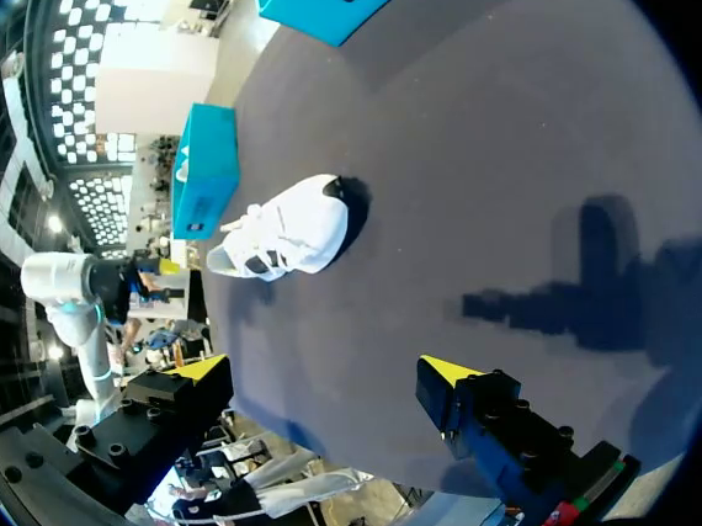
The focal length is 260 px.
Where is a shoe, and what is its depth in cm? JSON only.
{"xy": [285, 234], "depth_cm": 31.1}
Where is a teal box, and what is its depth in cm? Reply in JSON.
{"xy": [200, 200], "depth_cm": 63.0}
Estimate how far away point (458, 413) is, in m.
0.066
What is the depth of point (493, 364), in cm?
18.4
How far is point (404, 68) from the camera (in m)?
0.226
